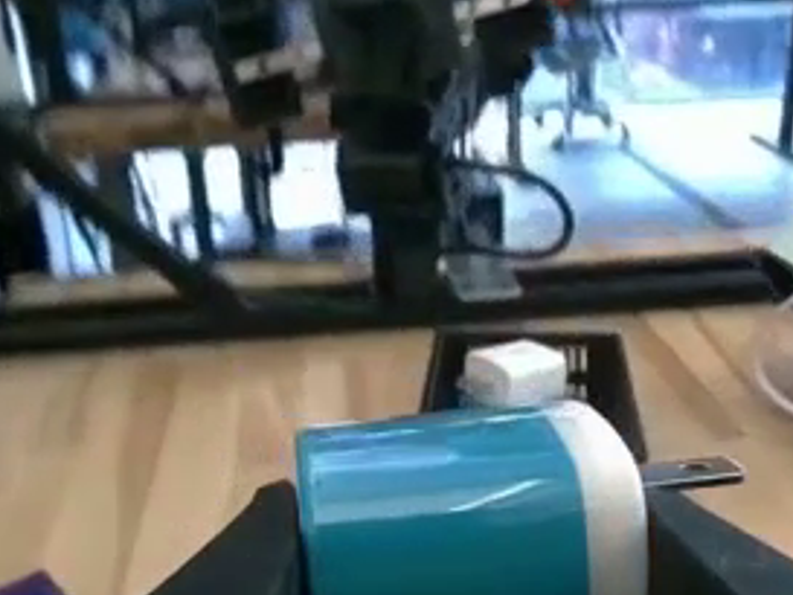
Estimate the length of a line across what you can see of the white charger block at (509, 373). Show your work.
Actual size ≈ 5.9 cm
Endpoints: (462, 378), (566, 369)
Size in pixels = √((566 - 462)² + (378 - 369)²) = 104 px
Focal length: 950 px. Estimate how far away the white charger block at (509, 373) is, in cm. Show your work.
Distance from the camera = focal length · actual size / size in pixels = 950 · 5.9 / 104 = 53.9 cm
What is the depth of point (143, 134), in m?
1.609
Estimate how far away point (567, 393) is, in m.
0.557
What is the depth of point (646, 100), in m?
4.099
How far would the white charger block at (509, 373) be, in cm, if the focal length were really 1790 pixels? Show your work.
Distance from the camera = focal length · actual size / size in pixels = 1790 · 5.9 / 104 = 101.5 cm
